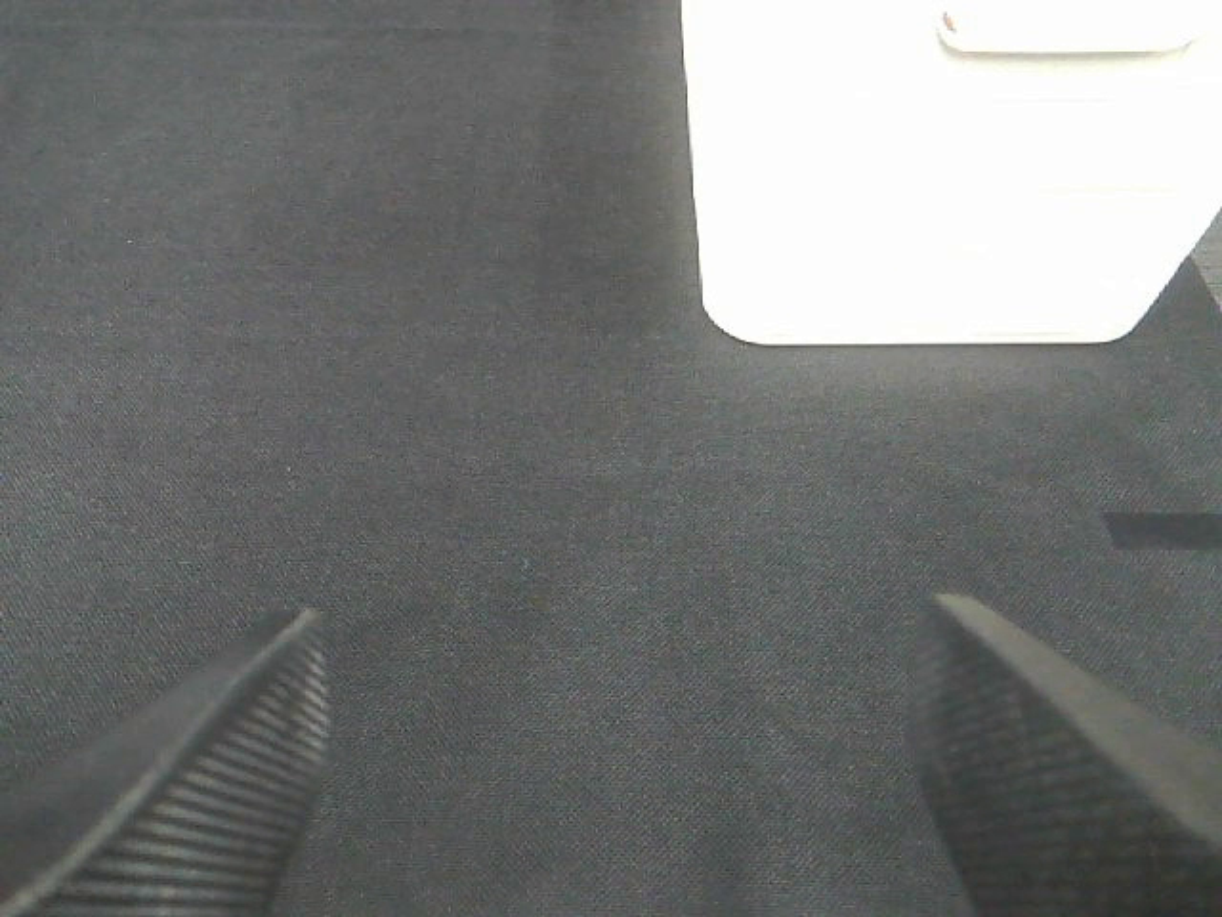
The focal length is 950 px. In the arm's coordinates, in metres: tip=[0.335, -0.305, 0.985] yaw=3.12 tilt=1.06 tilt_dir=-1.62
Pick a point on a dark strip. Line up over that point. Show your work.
Dark strip: at (1163, 528)
Going straight down, the gripper lands: below the image
Error right in the image: about 0.256 m
Error up in the image: about 0.179 m
Image right, in the arm's axes = (cos(yaw), sin(yaw)) = (cos(3.12), sin(3.12)) = (-1.000, 0.022)
Image up, in the arm's axes = (-sin(yaw), cos(yaw)) = (-0.022, -1.000)
Move = error right * image right + error up * image up = 0.256 * (-1.000, 0.022) + 0.179 * (-0.022, -1.000) = (-0.260, -0.173) m
New position = tip + move = (0.335, -0.305) + (-0.260, -0.173) = (0.075, -0.478) m
Length of the move = sqrt((-0.260)^2 + (-0.173)^2) = 0.312 m
Already lined up (within 0.02 m)? 0.312 >= 0.02, so no
